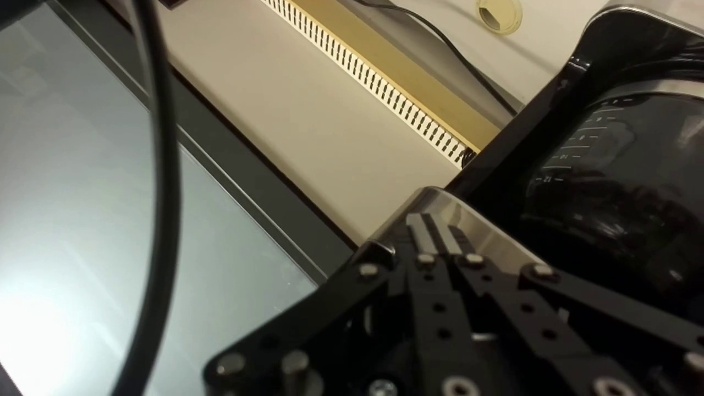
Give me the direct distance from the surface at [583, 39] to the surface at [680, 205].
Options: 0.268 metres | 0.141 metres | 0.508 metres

0.141 metres

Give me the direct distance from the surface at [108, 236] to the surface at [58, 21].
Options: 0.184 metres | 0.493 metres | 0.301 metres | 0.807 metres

0.493 metres

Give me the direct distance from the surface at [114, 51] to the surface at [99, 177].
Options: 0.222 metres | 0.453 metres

0.222 metres

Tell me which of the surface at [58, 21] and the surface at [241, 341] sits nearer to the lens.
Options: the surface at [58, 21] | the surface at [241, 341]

the surface at [241, 341]

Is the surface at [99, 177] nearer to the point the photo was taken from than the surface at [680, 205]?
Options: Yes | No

No

